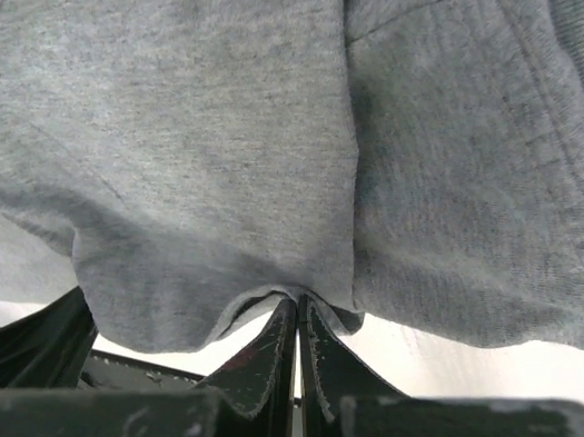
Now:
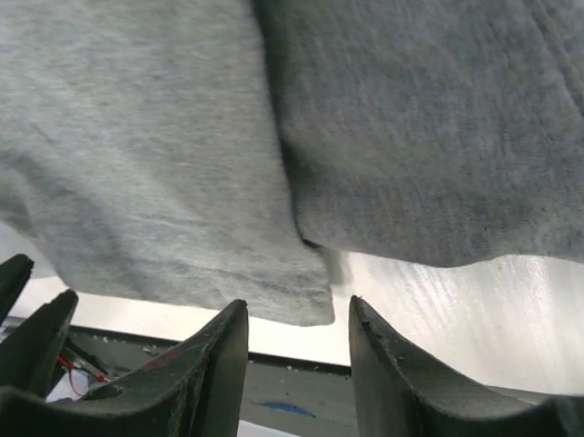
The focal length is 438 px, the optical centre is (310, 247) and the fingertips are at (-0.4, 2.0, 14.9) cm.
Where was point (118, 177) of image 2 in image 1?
[179, 233]
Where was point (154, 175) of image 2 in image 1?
[218, 238]
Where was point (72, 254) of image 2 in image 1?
[104, 292]
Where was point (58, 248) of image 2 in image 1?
[91, 286]
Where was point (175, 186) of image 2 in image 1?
[238, 249]
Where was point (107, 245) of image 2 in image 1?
[142, 289]
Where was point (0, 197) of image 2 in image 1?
[60, 236]
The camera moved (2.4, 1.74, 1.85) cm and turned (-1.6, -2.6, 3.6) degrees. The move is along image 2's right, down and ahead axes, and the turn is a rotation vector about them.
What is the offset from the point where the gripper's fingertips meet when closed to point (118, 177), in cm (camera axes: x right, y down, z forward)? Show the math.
Same point in image 1: (179, 233)
Lens distortion: small
With the camera's turn undone = (179, 233) rotated by (1.6, 2.6, -3.6) degrees = (199, 229)
Disparity in x = 199 − 118 = 81 px
Pixels from centre = 199 − 310 = -111 px
Depth = (focal length × move right − pixels from centre × move ahead) / disparity = (438 × 2.4 − (-111) × 1.85) / 81 = (1051.2 − (-205.35)) / 81 = 1256.55 / 81 = 15.5 cm
Right of the camera = (x − centre x) × depth / focal length = (118 − 310) × 15.5 / 438 = -6.8 cm
Down from the camera = (y − centre y) × depth / focal length = (177 − 247) × 15.5 / 438 = -2.5 cm
From the fingertips = (right, down, depth) − fingertips = (-6.8, -2.5, 15.5) − (-0.4, 2.0, 14.9) = (-6.4, -4.5, 0.6) cm
Between the fingers? no
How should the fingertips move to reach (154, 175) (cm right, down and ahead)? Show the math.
Same point in image 1: (218, 238)
Lens distortion: small
With the camera's turn undone = (218, 238) rotated by (1.6, 2.6, -3.6) degrees = (238, 231)
Disparity in x = 238 − 154 = 84 px
Pixels from centre = 238 − 310 = -72 px
Depth = (focal length × move right − pixels from centre × move ahead) / disparity = (438 × 2.4 − (-72) × 1.85) / 84 = (1051.2 − (-133.2)) / 84 = 1184.4 / 84 = 14.1 cm
Right of the camera = (x − centre x) × depth / focal length = (154 − 310) × 14.1 / 438 = -5.0 cm
Down from the camera = (y − centre y) × depth / focal length = (175 − 247) × 14.1 / 438 = -2.3 cm
From the fingertips = (right, down, depth) − fingertips = (-5.0, -2.3, 14.1) − (-0.4, 2.0, 14.9) = (-4.6, -4.3, -0.8) cm
Between the fingers? no
